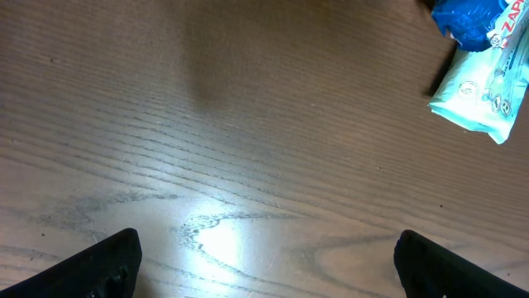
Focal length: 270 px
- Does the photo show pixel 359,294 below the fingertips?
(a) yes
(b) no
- a
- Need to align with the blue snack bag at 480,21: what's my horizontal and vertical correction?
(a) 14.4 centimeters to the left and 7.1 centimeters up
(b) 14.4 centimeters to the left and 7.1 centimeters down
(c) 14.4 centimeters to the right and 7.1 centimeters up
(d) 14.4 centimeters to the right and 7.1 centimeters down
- c
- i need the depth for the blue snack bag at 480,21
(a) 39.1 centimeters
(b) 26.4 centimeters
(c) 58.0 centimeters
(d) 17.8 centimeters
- d
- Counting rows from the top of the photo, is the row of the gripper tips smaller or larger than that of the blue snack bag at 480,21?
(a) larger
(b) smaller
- a
